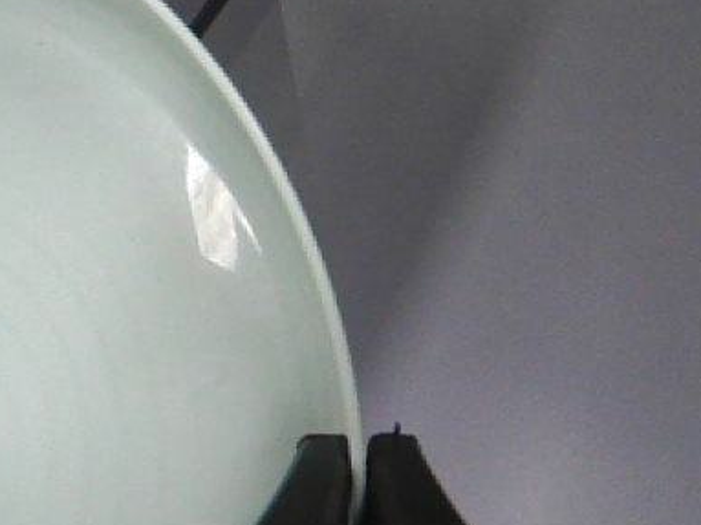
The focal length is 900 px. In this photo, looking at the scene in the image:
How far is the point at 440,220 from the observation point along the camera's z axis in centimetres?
103.2

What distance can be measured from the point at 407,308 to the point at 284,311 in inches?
35.49

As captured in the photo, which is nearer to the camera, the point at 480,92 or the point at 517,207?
the point at 517,207

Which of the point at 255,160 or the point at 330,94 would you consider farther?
the point at 330,94

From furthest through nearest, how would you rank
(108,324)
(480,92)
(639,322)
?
(480,92) > (639,322) > (108,324)

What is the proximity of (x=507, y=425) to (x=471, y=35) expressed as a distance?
836 millimetres

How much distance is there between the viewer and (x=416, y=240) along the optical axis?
1.032 metres

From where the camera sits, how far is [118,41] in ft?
0.476

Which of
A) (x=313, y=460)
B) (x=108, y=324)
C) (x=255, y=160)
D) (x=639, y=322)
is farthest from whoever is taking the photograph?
(x=639, y=322)

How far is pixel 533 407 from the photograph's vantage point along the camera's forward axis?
100.1 centimetres

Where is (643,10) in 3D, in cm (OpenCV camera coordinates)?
(52.8, -45.6, 162.0)

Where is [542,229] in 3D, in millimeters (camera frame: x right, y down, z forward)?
(296, -51, 1375)

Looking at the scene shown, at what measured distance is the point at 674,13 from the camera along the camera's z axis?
1614mm

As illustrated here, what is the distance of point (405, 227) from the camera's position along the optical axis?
1034mm

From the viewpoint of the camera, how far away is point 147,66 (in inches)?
5.60

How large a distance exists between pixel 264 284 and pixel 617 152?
140.9 cm

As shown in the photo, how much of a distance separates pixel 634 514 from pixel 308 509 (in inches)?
46.19

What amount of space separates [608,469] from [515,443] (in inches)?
9.93

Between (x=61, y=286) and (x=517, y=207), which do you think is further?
(x=517, y=207)

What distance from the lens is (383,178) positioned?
1.041 m

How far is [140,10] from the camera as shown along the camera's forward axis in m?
0.131

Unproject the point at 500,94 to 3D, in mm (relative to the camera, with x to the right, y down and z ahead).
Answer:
(255, -286, 1520)

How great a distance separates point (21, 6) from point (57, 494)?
0.278 feet
